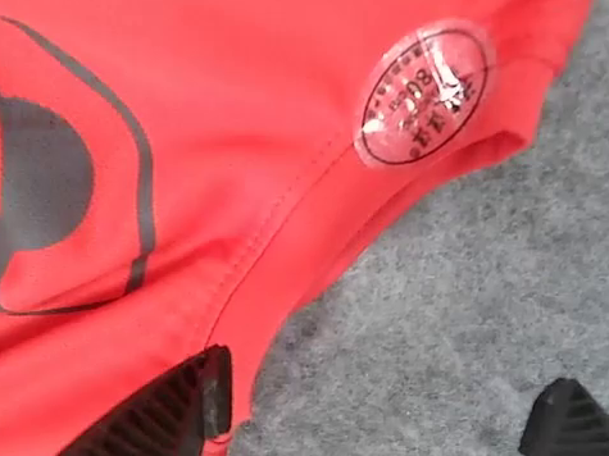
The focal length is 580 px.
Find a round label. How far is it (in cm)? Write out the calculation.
Location: (428, 82)
Edges: (383, 59), (457, 132)
Apparent size = sqrt((457 - 383)^2 + (132 - 59)^2) = 104 px
Real size: about 2.5 cm
Distance = focal length * real size / apparent size = 580 * 2.5 / 104 = 13.9 cm
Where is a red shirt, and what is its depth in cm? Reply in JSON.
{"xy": [121, 163], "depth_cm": 14.7}
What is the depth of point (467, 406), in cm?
18.8
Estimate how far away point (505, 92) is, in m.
0.140
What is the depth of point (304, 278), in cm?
16.1
